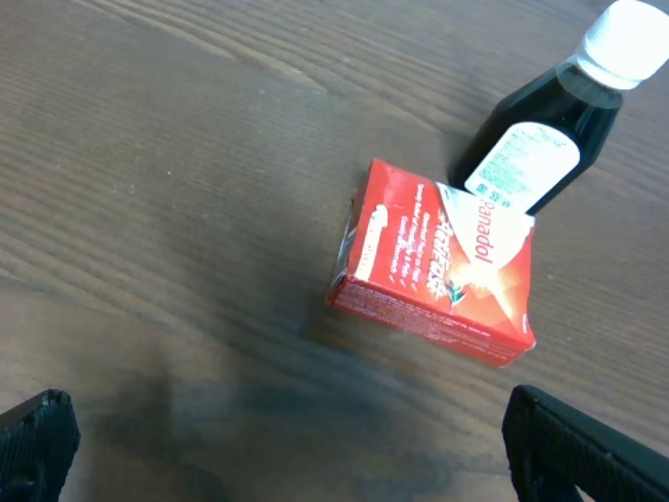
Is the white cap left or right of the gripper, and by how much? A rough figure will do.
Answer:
right by 14 centimetres
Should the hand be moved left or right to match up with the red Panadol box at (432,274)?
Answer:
right
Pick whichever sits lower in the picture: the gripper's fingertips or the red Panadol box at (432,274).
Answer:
the gripper's fingertips
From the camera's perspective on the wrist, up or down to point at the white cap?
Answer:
up
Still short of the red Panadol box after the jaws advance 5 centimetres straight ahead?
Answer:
yes
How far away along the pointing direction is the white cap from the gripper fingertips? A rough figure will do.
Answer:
12 centimetres
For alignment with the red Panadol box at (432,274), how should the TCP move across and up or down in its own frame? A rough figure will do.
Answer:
right by 7 centimetres and down by 2 centimetres
